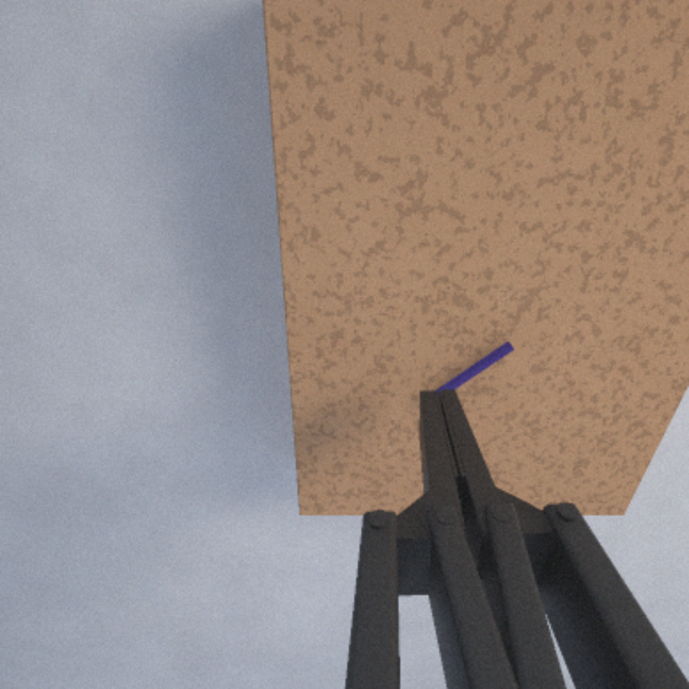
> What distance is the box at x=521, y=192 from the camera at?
approximately 0.122 meters
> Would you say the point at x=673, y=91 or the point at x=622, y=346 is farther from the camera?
the point at x=622, y=346
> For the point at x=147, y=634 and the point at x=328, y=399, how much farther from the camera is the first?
approximately 0.152 meters
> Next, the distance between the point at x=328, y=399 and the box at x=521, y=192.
approximately 0.110 meters
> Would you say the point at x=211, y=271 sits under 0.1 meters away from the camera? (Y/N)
N
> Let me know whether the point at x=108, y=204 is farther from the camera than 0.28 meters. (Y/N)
N
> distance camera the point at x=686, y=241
approximately 0.123 meters
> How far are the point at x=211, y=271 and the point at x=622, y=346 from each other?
approximately 0.187 meters
